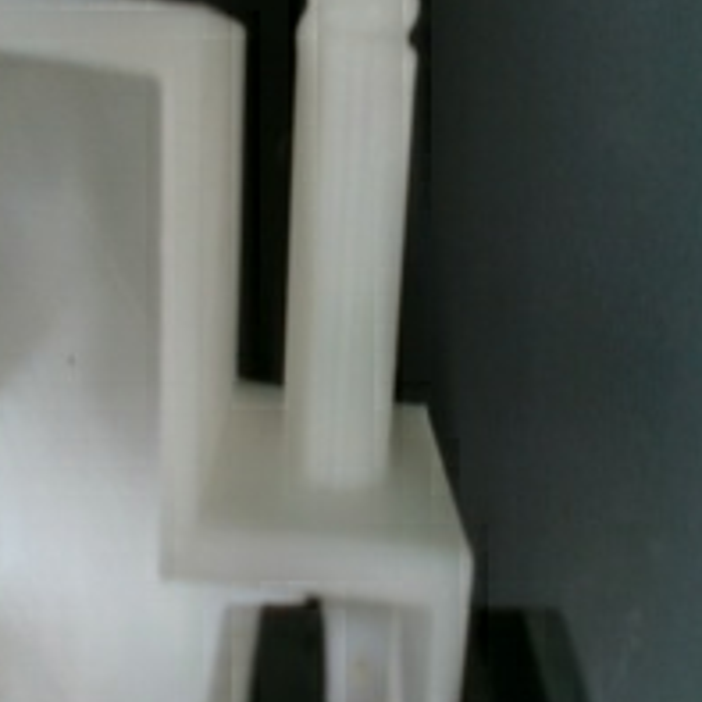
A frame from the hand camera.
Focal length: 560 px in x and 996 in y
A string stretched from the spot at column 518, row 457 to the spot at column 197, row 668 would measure 57 mm.
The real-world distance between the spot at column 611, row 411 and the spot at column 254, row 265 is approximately 61 mm.
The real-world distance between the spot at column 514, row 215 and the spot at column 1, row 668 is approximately 93 mm.
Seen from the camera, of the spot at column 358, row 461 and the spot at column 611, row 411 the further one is the spot at column 611, row 411.
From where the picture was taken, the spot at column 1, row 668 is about 92 mm away.
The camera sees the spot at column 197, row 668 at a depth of 94 mm.
